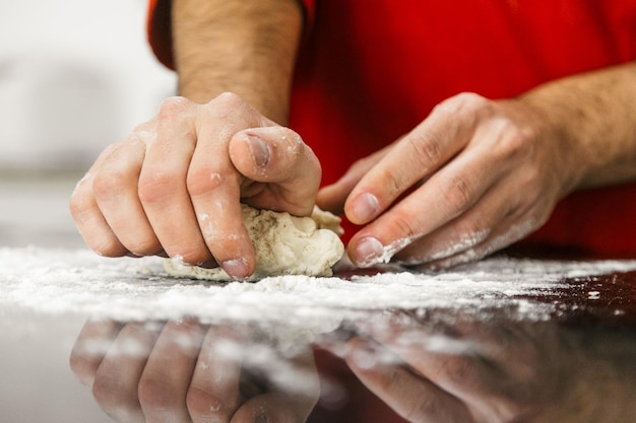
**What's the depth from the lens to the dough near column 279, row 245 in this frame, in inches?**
16.3 in

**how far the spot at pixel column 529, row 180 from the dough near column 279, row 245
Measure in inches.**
5.0 in

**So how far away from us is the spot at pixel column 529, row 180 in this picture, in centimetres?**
46.5 cm

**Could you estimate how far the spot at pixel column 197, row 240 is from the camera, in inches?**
15.1 in

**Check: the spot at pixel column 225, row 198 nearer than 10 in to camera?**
no

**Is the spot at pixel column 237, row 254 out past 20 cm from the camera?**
yes

